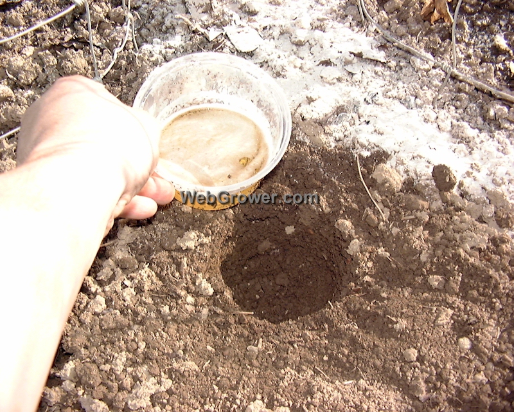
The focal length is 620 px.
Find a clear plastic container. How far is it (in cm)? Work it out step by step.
Pixel: (218, 93)
Edges: (162, 65), (279, 159)
Apparent size = sqrt((279 - 162)^2 + (159 - 65)^2) = 150 px
Physical size: about 11.6 cm
Distance from the camera = focal length * physical size / apparent size = 620 * 11.6 / 150 = 47.9 cm
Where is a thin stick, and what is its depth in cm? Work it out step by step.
Pixel: (367, 189)
Edges: (355, 154), (383, 221)
Apparent size = sqrt((383 - 355)^2 + (221 - 154)^2) = 73 px
Physical size: about 5.5 cm
Distance from the camera = focal length * physical size / apparent size = 620 * 5.5 / 73 = 46.7 cm
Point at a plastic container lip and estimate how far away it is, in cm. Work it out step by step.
Pixel: (247, 71)
Edges: (180, 57), (272, 169)
Apparent size = sqrt((272 - 180)^2 + (169 - 57)^2) = 145 px
Physical size: about 10.7 cm
Distance from the camera = focal length * physical size / apparent size = 620 * 10.7 / 145 = 45.8 cm
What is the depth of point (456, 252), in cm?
44.6
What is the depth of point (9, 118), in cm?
47.7
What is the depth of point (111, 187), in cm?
35.7
